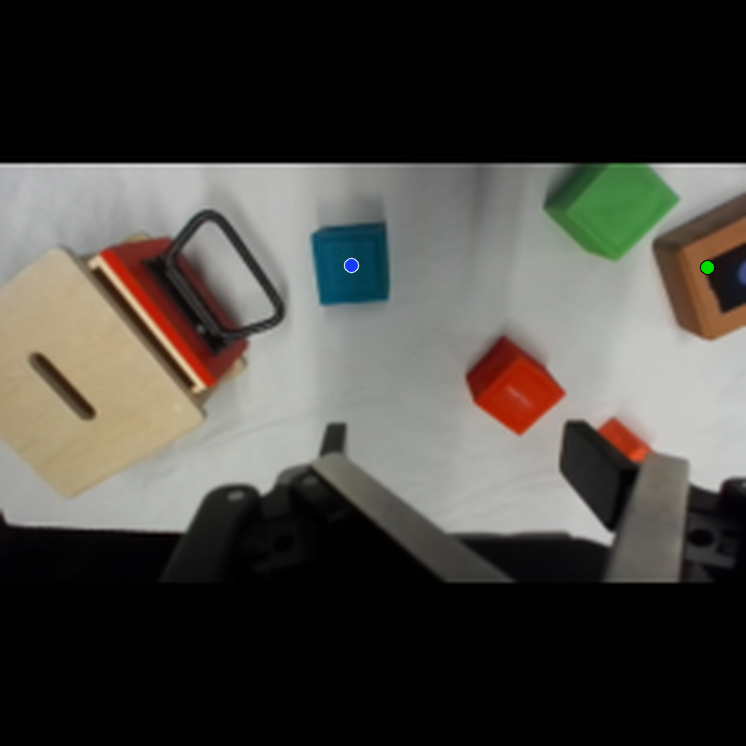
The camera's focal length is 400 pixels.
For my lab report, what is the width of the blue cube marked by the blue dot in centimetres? About 5.4 centimeters
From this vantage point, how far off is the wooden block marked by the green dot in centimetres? About 30.6 centimeters
